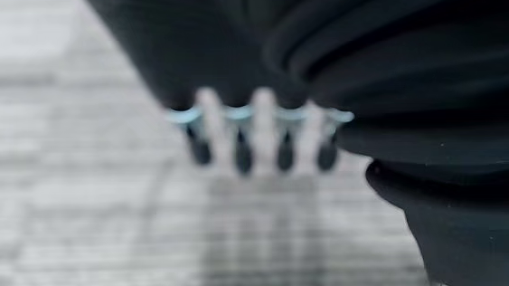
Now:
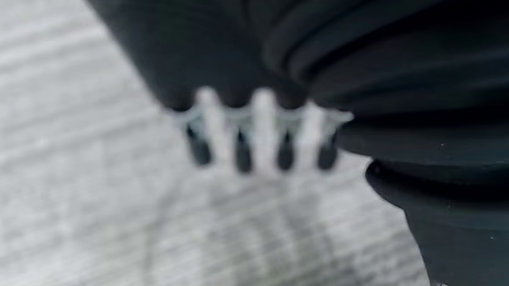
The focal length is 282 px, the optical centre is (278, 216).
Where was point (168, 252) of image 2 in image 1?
[263, 204]
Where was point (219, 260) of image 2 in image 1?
[307, 227]
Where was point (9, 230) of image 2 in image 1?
[132, 138]
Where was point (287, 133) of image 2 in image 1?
on the gripper
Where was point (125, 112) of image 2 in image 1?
hidden
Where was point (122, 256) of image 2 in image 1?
[223, 194]
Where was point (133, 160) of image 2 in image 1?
hidden
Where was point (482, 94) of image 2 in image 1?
on the gripper
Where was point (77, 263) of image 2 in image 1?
[184, 187]
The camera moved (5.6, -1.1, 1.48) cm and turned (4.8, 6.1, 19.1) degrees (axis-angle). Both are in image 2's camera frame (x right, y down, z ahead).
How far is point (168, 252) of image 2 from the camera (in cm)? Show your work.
In image 1: (263, 204)
Lens distortion: small
With the camera's turn undone = (263, 204) rotated by (-4.8, -6.1, -19.1) degrees = (234, 238)
Disparity in x = 234 − 168 = 66 px
Pixels from centre = 234 − 278 = -44 px
Depth = (focal length × move right − pixels from centre × move ahead) / disparity = (282 × 5.6 − (-44) × 1.48) / 66 = (1579.2 − (-65.12)) / 66 = 1644.32 / 66 = 24.9 cm
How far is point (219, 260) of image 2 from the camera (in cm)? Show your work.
In image 1: (307, 227)
Lens distortion: small
With the camera's turn undone = (307, 227) rotated by (-4.8, -6.1, -19.1) degrees = (283, 245)
Disparity in x = 283 − 219 = 64 px
Pixels from centre = 283 − 278 = 5 px
Depth = (focal length × move right − pixels from centre × move ahead) / disparity = (282 × 5.6 − 5 × 1.48) / 64 = (1579.2 − 7.4) / 64 = 1571.8 / 64 = 24.6 cm
